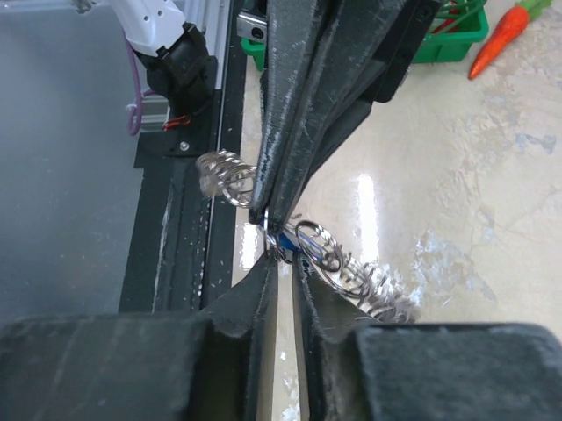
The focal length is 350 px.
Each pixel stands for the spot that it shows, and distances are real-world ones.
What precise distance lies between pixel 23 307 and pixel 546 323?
0.683m

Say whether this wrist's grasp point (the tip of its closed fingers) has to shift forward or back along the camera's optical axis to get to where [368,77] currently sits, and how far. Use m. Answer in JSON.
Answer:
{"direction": "back", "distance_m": 0.030}

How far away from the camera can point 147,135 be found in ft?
1.829

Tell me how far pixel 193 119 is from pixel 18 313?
374 mm

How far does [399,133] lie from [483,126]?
126 mm

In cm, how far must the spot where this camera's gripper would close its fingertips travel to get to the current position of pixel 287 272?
31.4

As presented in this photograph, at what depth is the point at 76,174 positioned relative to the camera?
1.784 ft

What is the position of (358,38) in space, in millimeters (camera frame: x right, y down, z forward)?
(20, -51, 99)

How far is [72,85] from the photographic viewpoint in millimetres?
613

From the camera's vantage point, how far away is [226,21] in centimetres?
64.3

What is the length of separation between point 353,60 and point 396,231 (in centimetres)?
39.7

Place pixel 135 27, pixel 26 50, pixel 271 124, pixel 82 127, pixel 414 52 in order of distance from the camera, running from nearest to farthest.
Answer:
pixel 271 124 < pixel 414 52 < pixel 135 27 < pixel 82 127 < pixel 26 50

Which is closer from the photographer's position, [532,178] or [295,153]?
[295,153]

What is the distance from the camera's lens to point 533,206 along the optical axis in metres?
0.465

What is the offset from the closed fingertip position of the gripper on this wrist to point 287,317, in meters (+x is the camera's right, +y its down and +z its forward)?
(0.001, 0.113, 0.294)

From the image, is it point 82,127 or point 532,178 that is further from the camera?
point 82,127

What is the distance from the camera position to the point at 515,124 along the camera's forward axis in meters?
0.512

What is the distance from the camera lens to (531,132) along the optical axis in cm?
50.5

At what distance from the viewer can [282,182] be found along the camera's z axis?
11.1cm

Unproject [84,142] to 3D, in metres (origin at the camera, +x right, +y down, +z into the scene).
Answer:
(-0.335, -0.121, 0.565)

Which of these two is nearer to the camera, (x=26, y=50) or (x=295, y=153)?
(x=295, y=153)

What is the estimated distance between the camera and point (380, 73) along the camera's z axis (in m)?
0.127

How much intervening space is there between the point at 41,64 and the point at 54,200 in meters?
0.299

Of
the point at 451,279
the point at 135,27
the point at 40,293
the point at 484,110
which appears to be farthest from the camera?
the point at 484,110

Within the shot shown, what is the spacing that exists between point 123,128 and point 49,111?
0.151m

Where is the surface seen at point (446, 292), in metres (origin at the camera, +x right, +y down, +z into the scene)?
(0.202, 0.098, 0.437)

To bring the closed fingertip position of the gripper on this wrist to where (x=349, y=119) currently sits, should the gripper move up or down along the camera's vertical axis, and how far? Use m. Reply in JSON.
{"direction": "up", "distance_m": 0.058}
